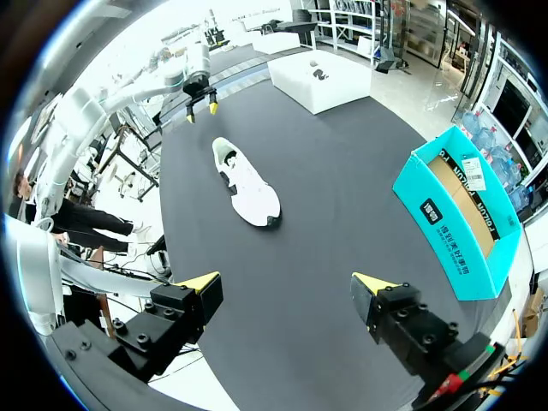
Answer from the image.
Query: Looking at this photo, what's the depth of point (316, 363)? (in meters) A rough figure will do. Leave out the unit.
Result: 0.30
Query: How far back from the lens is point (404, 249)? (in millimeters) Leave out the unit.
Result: 371
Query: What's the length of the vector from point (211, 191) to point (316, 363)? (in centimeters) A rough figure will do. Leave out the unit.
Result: 57
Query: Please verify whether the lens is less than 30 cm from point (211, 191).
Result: no
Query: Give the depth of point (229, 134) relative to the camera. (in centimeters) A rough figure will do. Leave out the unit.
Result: 64
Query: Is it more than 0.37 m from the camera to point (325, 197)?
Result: yes
